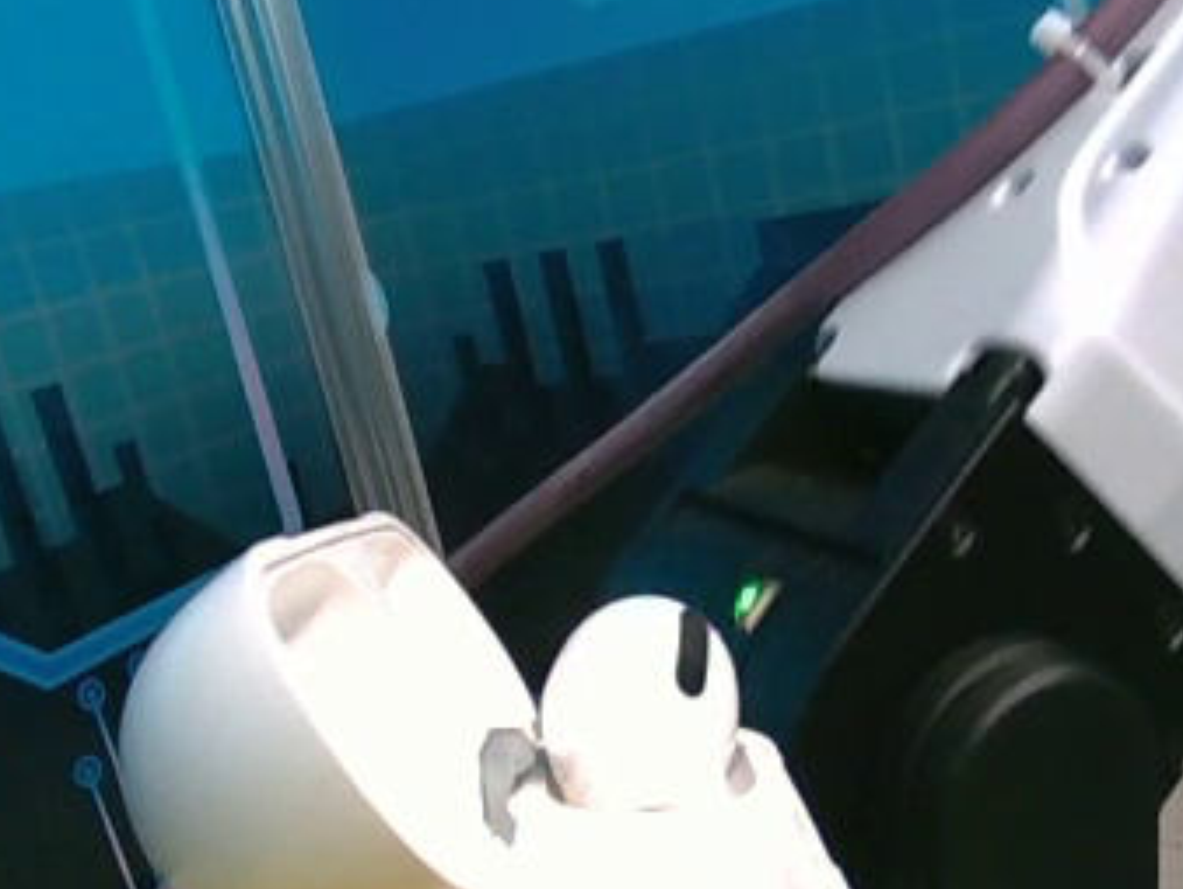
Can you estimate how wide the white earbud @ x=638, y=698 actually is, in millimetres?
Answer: About 11 millimetres
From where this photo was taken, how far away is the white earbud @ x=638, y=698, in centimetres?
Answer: About 7.3 centimetres
